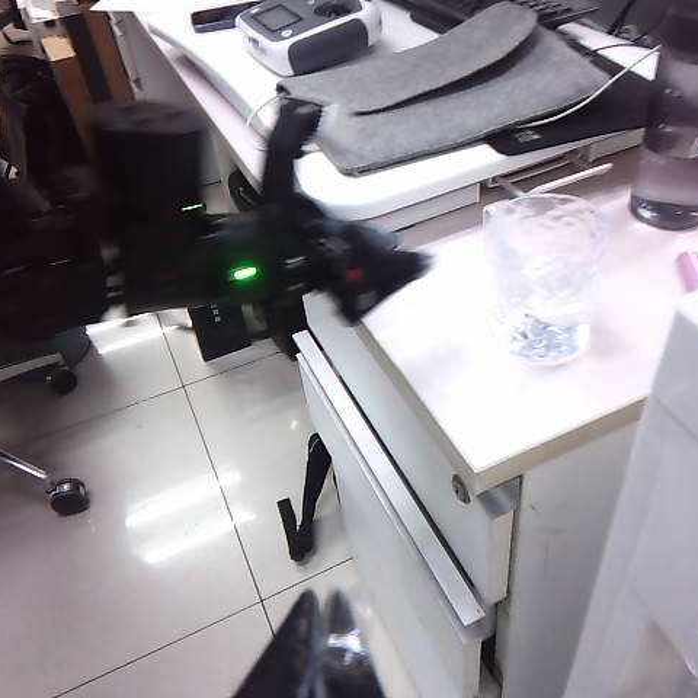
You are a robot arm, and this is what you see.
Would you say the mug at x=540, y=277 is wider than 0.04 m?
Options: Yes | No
Yes
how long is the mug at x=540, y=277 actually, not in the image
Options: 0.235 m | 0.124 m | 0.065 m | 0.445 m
0.124 m
